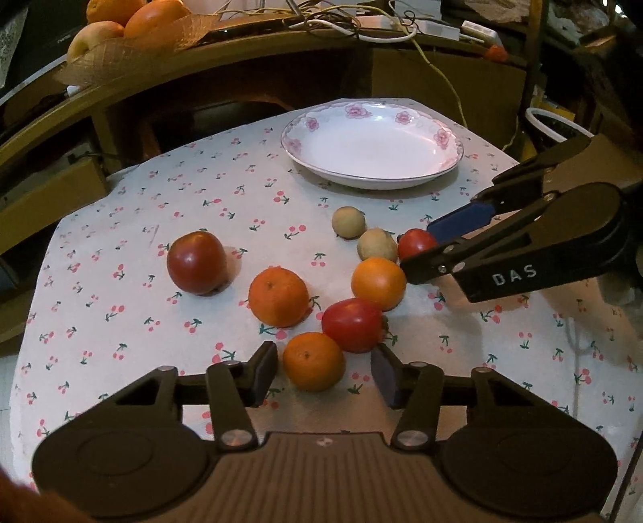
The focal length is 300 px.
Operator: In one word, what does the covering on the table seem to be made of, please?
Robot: Fabric
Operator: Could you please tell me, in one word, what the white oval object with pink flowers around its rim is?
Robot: Plate
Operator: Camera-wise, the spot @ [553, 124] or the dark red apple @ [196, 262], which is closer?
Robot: the dark red apple
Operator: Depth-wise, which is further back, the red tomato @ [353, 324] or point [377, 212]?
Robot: point [377, 212]
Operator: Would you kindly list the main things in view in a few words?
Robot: Fruits, tomatoes, plate, patterned tablecloth, robot grippers, cables
